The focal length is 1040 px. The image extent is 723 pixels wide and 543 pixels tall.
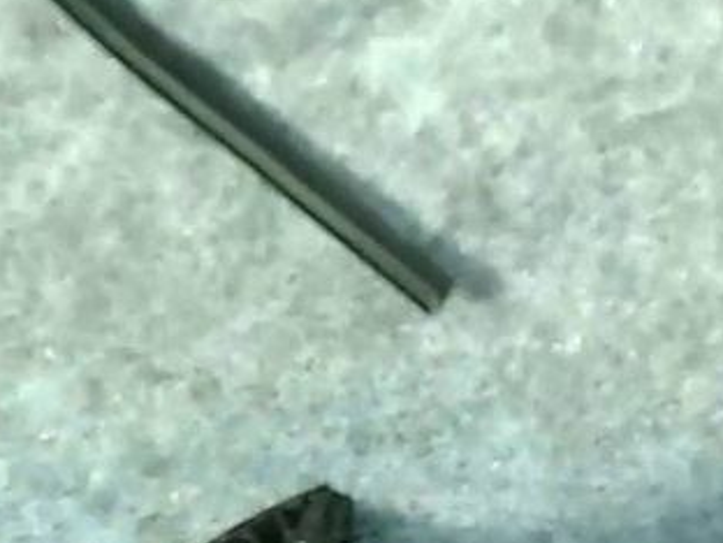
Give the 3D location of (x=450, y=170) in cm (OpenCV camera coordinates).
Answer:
(0.8, -0.9, 9.2)

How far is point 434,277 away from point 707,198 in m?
0.025

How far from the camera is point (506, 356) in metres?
0.099

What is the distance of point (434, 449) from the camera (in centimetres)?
10.4

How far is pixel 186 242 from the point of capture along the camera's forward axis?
9.6 centimetres

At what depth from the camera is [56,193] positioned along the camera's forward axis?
0.095 metres

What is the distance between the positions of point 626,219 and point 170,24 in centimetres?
4.3

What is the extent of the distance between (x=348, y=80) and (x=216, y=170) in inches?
0.56

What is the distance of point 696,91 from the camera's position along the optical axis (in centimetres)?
8.7

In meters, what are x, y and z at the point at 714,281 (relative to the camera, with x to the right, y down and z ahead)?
(0.032, 0.001, 0.094)

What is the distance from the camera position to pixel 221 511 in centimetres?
10.8

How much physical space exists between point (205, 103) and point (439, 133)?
0.066 feet

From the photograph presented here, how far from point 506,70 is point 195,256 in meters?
0.032

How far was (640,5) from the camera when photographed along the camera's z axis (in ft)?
0.279

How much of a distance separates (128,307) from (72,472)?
0.79 inches

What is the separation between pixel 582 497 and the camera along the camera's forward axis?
105mm

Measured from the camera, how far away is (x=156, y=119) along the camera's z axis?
91 mm

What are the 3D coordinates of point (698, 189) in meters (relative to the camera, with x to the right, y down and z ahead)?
(0.030, -0.007, 0.091)
